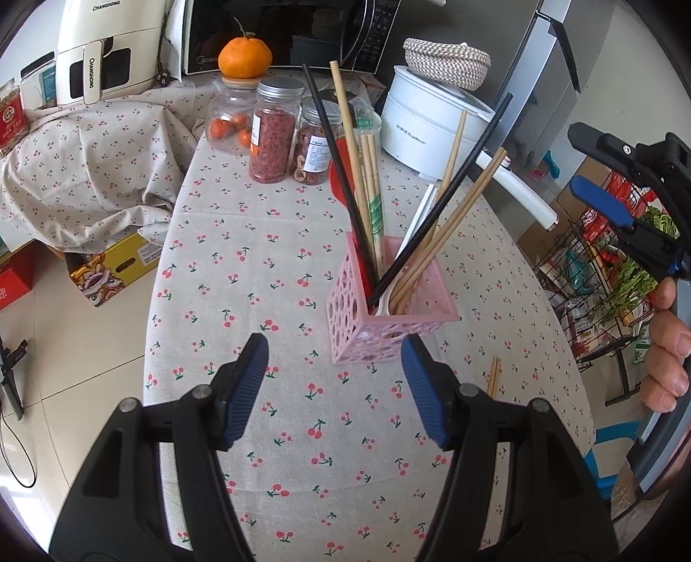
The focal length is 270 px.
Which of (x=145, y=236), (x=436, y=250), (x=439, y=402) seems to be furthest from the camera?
(x=145, y=236)

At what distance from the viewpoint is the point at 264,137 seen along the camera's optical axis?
300 mm

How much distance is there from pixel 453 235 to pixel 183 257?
1.278 ft

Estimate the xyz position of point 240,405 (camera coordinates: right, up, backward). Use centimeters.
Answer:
(-3.1, -4.4, -7.7)

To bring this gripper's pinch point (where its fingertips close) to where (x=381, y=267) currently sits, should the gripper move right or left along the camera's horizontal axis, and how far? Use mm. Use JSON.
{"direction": "right", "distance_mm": 38}

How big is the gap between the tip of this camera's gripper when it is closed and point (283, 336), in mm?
124

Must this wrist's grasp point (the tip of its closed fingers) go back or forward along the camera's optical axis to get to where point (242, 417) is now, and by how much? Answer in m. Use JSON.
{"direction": "back", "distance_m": 0.055}

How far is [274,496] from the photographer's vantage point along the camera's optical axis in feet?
0.496

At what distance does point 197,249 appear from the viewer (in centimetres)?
27.0

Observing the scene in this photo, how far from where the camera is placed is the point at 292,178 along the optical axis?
14.99 inches

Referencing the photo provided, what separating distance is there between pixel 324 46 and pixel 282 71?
0.352 ft

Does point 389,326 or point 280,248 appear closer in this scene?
point 389,326

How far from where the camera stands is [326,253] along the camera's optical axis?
12.29 inches

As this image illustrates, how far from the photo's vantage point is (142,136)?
33.9 centimetres

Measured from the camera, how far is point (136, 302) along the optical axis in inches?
19.82

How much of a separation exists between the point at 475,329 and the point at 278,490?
28.4 centimetres

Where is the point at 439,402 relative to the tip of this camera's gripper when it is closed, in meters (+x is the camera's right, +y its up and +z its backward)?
(0.034, -0.006, 0.059)

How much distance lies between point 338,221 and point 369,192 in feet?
0.579

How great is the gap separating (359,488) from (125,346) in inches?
21.90

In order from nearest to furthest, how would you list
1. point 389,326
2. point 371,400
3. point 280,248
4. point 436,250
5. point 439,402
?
point 439,402
point 389,326
point 436,250
point 371,400
point 280,248

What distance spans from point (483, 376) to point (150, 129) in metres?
0.633

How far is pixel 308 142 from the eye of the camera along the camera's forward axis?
1.059ft

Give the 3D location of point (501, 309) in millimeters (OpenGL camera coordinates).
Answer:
(245, -55, -329)

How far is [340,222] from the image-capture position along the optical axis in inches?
13.78

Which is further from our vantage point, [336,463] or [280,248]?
[280,248]

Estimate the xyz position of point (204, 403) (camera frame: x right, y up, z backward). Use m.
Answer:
(-0.040, -0.041, -0.068)

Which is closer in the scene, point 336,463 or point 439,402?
point 439,402
